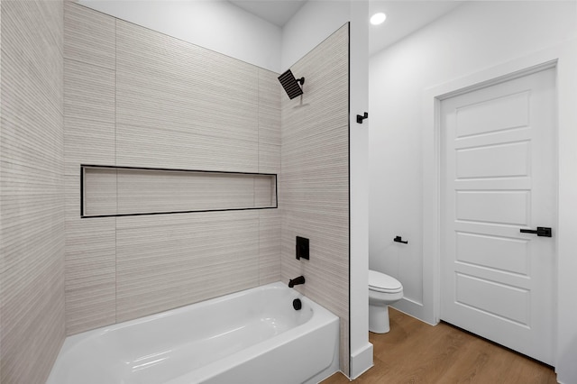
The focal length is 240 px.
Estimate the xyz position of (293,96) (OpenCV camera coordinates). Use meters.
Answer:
(0.04, -0.76, 1.88)

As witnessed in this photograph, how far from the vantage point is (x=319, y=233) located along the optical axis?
5.61ft

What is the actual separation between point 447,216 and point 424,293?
28.8 inches

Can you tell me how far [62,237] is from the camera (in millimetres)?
1284

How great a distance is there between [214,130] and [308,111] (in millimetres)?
729

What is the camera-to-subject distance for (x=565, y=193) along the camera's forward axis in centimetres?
146

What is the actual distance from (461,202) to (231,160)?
1954mm

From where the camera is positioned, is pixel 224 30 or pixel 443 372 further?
pixel 224 30

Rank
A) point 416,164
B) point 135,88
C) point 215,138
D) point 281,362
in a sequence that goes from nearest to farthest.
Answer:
1. point 281,362
2. point 135,88
3. point 215,138
4. point 416,164

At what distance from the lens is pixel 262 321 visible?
1903mm

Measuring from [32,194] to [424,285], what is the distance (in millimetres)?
2701

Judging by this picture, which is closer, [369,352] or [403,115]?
[369,352]

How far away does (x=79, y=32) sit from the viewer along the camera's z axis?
53.2 inches

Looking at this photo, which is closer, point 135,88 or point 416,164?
point 135,88

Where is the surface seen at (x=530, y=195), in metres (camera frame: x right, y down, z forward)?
(1.69, 0.02, 1.67)

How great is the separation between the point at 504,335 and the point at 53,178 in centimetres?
304

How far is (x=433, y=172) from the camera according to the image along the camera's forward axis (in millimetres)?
2113

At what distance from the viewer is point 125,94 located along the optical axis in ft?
4.89

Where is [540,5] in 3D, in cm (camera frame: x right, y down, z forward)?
(166, -122, 157)

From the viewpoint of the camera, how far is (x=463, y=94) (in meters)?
2.01

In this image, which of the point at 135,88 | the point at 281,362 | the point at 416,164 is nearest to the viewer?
the point at 281,362

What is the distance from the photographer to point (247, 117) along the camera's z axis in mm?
1954

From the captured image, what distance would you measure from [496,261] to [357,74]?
1.76 metres
